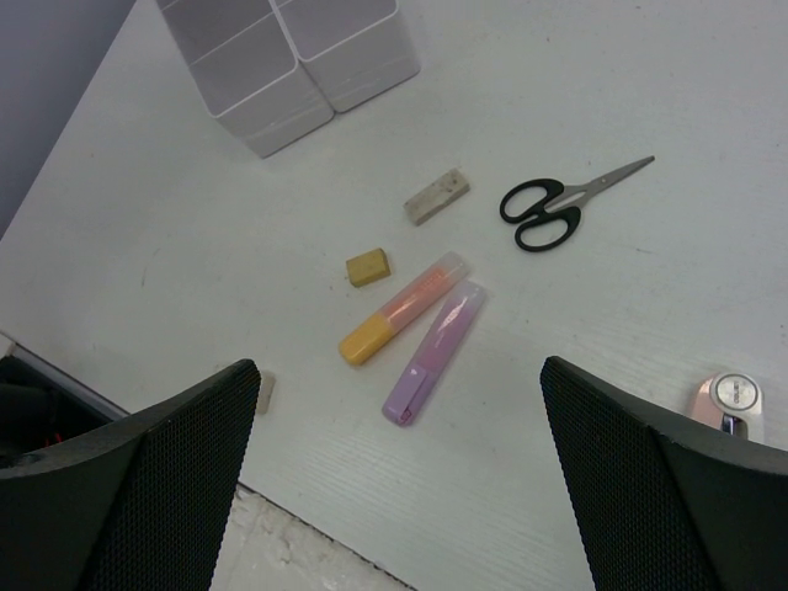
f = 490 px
Query: If the robot picked up the purple highlighter at pixel (450, 326), which way would it have to carry it in the image to reach the beige eraser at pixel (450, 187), down or up?
Result: up
Query: Does the beige eraser need to move down or up in the image so that it reaches the orange highlighter at pixel (406, 307)?
Result: down
Query: Can you tell me if the purple highlighter at pixel (450, 326) is too wide for a gripper that opens to 10 millimetres? Yes or no?
Result: yes
